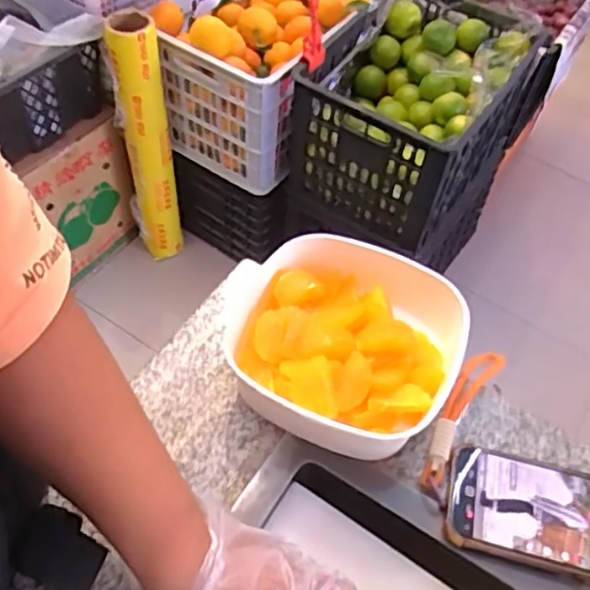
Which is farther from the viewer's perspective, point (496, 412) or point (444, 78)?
point (444, 78)

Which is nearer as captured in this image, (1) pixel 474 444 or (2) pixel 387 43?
(1) pixel 474 444

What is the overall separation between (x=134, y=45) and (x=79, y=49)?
10.9 centimetres

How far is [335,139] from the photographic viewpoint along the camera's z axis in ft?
4.340

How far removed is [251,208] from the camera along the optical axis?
5.229 ft

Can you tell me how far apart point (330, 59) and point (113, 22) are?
1.464 feet

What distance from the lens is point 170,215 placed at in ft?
5.484

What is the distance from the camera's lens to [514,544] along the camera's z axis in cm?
44.2

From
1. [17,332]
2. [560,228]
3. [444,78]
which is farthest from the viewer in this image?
[560,228]

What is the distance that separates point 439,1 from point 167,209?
808mm

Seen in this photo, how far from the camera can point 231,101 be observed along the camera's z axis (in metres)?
1.348

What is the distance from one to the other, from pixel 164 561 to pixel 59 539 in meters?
0.072

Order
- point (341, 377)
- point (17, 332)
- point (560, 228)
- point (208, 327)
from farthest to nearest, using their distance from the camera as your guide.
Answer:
point (560, 228) > point (208, 327) > point (341, 377) > point (17, 332)

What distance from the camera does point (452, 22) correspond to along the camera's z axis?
1427 mm

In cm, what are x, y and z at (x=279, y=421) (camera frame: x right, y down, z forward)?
(-1.2, 9.9, 50.6)

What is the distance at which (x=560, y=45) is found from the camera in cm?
134.6

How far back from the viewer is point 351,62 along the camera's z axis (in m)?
1.427

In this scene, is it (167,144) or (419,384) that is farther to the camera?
(167,144)

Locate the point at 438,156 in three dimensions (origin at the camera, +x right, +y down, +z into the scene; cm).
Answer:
(26.1, -25.1, 117.5)

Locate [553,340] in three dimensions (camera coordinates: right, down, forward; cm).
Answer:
(63.2, 11.1, 158.4)

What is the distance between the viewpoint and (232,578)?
35.4 centimetres

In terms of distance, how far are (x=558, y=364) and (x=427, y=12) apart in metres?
0.872

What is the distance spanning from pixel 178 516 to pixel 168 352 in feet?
0.663
